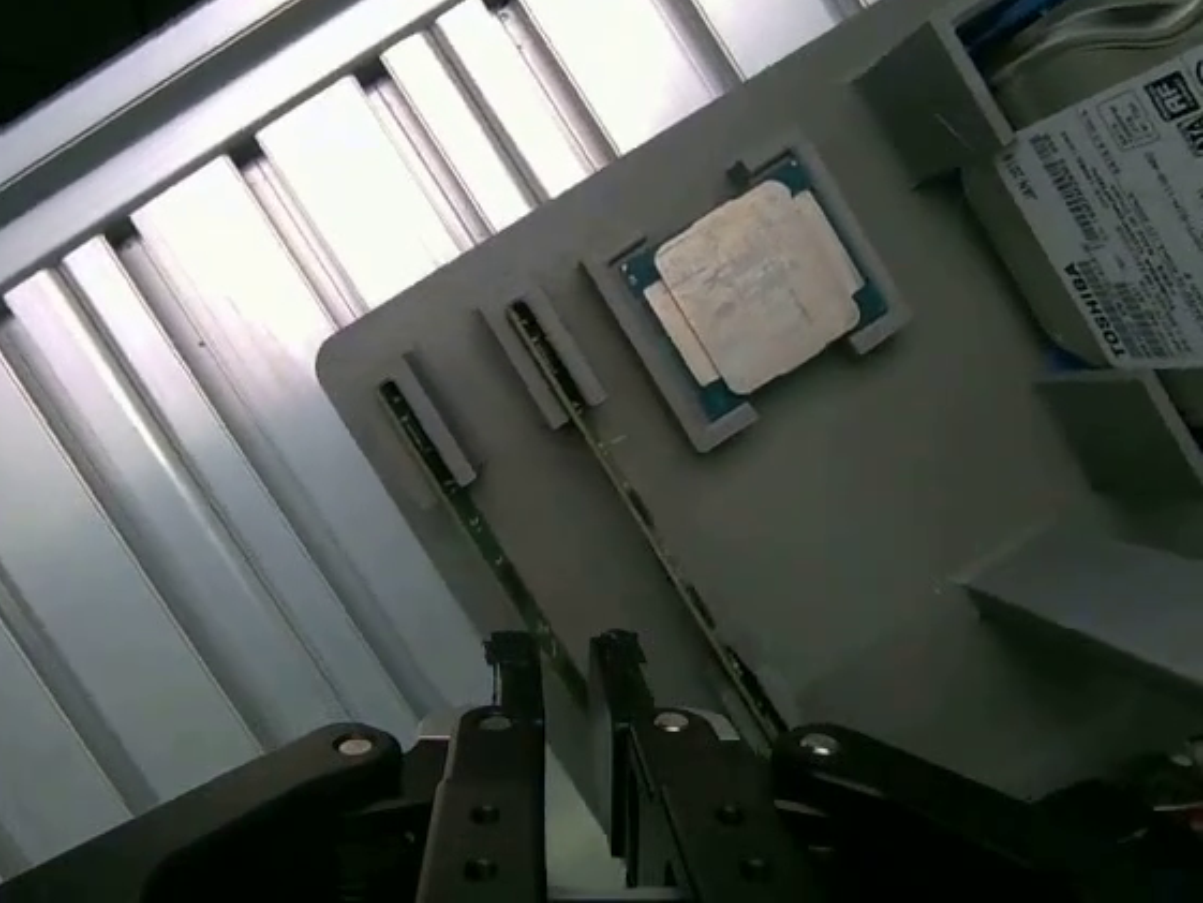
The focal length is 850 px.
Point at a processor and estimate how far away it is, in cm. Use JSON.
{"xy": [758, 288], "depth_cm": 20.6}
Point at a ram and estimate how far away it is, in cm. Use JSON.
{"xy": [629, 500], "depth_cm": 21.4}
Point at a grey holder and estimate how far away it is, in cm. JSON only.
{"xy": [901, 496], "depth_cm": 22.2}
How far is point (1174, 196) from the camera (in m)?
0.16
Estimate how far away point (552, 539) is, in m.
0.22
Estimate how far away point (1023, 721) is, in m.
0.22
